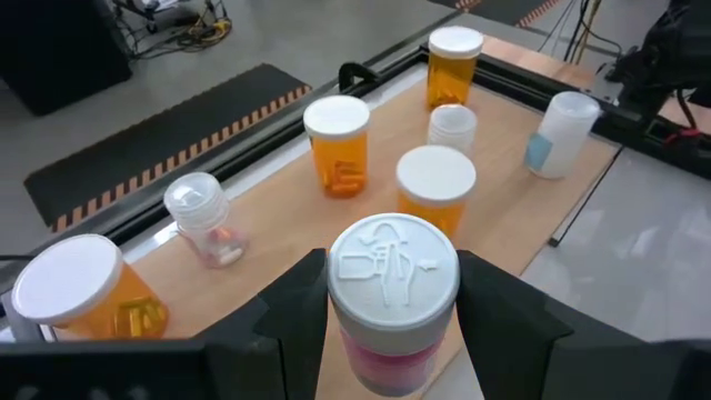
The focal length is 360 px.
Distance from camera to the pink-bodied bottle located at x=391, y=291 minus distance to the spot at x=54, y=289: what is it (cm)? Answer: -7.2 centimetres.
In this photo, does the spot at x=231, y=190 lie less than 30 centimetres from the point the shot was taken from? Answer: No.
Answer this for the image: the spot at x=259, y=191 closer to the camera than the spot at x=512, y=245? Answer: No.
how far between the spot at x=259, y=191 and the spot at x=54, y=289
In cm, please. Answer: 14.8 centimetres.
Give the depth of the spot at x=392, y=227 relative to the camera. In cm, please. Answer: 10.9 centimetres.
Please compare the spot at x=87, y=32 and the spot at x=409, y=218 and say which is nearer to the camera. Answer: The spot at x=409, y=218.
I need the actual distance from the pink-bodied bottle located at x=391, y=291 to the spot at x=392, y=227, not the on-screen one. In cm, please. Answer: 2.1 centimetres.
